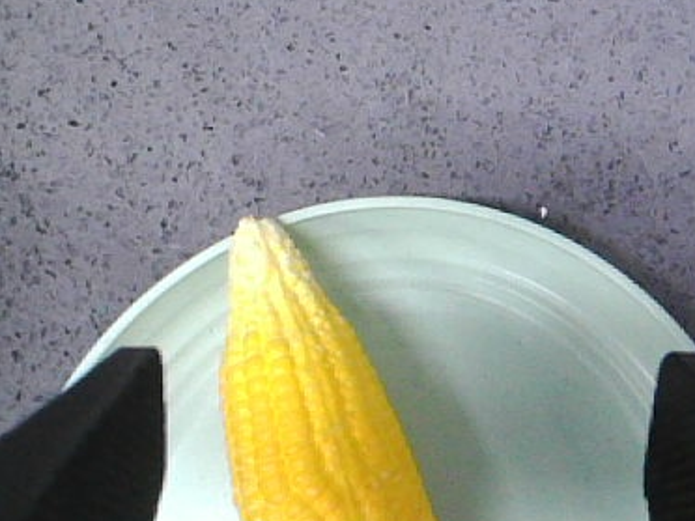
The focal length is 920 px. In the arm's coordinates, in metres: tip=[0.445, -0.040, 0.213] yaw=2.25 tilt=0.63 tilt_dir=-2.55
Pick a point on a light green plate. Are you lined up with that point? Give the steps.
Light green plate: at (514, 348)
Spot straight below the gripper: (376, 426)
Offset right in the image ≈ 0.040 m
Offset up in the image ≈ 0.022 m
Image right, in the arm's axes = (cos(yaw), sin(yaw)) = (cos(2.25), sin(2.25)) = (-0.628, 0.778)
Image up, in the arm's axes = (-sin(yaw), cos(yaw)) = (-0.778, -0.628)
Move = offset right × image right + offset up × image up = 0.040 × (-0.628, 0.778) + 0.022 × (-0.778, -0.628) = (-0.042, 0.017) m
New position = tip + move = (0.445, -0.040) + (-0.042, 0.017) = (0.403, -0.023) m
Distance to move = √((-0.042)² + 0.017²) = 0.045 m
Lined up (within 0.02 m)? 0.045 ≥ 0.02, so no
